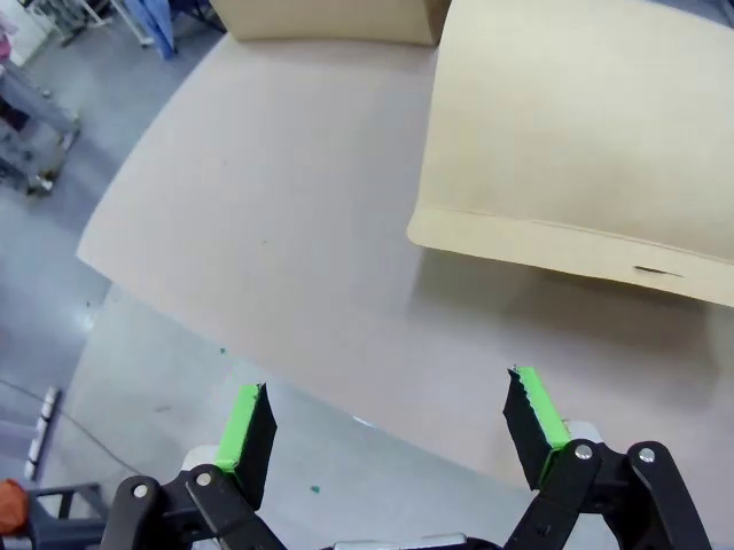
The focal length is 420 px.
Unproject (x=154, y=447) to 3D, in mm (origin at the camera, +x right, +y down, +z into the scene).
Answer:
(-693, 543, 1162)

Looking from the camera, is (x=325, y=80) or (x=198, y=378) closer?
(x=325, y=80)

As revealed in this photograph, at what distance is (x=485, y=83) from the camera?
0.622 feet

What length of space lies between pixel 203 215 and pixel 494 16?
252 millimetres

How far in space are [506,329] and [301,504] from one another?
0.91 m

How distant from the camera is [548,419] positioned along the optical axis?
10.2 cm

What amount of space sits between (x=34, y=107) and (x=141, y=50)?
77.2cm

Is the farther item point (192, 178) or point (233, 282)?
point (192, 178)

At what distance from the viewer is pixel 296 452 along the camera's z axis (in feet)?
3.19

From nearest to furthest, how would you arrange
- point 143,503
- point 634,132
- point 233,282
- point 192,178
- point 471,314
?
point 143,503 → point 634,132 → point 471,314 → point 233,282 → point 192,178

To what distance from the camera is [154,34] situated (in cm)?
169.2

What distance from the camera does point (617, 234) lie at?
15.4cm

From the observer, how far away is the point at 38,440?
1.27 meters

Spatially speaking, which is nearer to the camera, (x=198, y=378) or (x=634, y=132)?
(x=634, y=132)

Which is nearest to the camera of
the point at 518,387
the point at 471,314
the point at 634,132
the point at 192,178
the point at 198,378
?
the point at 518,387

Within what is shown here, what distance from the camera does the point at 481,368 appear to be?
0.705ft

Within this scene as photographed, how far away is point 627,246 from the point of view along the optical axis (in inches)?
5.98

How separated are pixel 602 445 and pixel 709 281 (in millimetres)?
101

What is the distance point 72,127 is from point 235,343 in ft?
8.46

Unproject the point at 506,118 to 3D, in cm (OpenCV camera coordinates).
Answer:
(6.8, -7.9, 18.4)

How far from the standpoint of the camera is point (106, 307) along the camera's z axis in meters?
1.41

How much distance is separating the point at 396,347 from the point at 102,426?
1490 mm

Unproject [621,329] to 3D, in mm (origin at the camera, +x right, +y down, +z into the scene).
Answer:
(141, 27, 200)
